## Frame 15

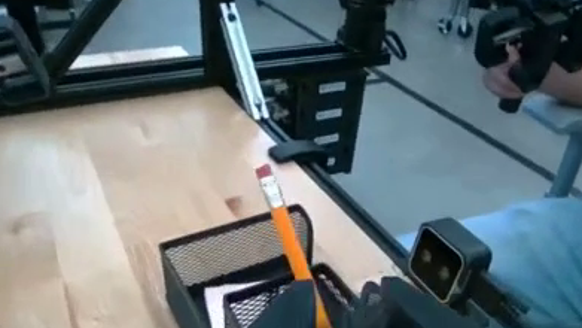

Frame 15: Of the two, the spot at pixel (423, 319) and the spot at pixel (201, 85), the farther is the spot at pixel (201, 85).
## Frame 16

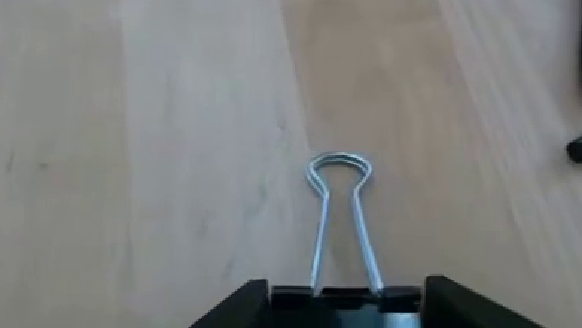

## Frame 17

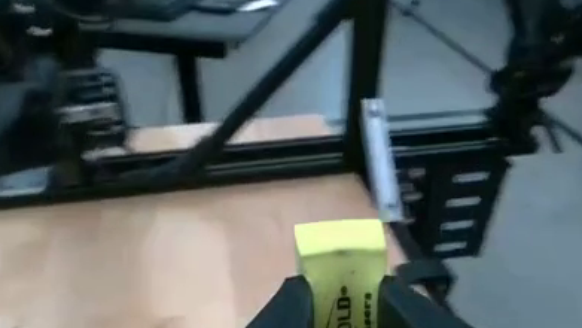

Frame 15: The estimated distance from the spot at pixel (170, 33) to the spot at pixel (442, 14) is 270.0cm.
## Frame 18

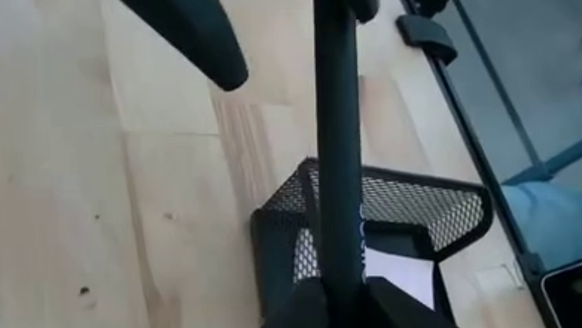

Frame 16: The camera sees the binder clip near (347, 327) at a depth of 9.4cm.
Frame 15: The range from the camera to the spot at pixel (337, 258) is 37.2cm.
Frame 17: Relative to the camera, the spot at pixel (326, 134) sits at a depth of 70.4cm.
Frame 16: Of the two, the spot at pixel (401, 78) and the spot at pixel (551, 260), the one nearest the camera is the spot at pixel (551, 260).
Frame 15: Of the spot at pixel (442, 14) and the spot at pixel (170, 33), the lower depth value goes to the spot at pixel (170, 33).
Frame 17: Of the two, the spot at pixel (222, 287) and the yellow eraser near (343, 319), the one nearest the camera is the yellow eraser near (343, 319).
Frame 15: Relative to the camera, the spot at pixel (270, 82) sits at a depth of 69.1cm.
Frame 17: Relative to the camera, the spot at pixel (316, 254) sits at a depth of 10.0cm.
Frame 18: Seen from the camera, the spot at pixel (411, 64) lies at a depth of 35.4cm.
